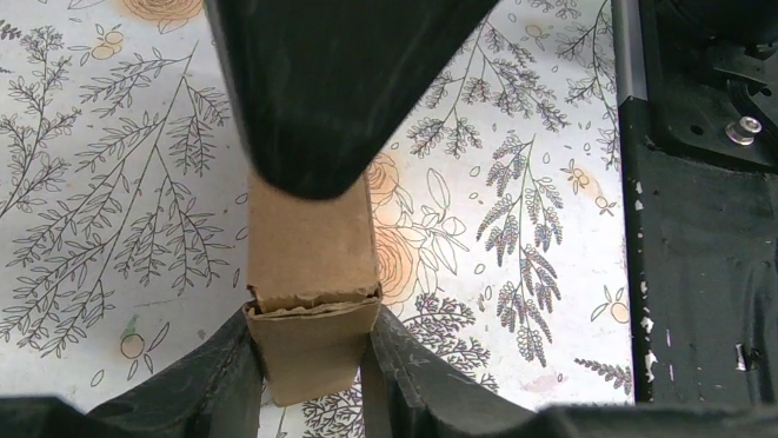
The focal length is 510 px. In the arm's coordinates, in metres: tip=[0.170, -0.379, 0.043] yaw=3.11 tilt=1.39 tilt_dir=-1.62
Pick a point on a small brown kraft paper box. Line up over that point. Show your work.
Small brown kraft paper box: at (311, 311)
Where the gripper would land: (318, 315)
Gap right in the image ≈ -0.006 m
Gap up in the image ≈ -0.018 m
Image right, in the arm's axes = (cos(yaw), sin(yaw)) = (cos(3.11), sin(3.11)) = (-1.000, 0.032)
Image up, in the arm's axes = (-sin(yaw), cos(yaw)) = (-0.032, -1.000)
Move = gap right × image right + gap up × image up = -0.006 × (-1.000, 0.032) + (-0.018) × (-0.032, -1.000) = (0.007, 0.018) m
New position = tip + move = (0.170, -0.379) + (0.007, 0.018) = (0.177, -0.361) m
Length of the move = √(0.007² + 0.018²) = 0.019 m
Already lined up (within 0.02 m)? 0.019 < 0.02, so yes
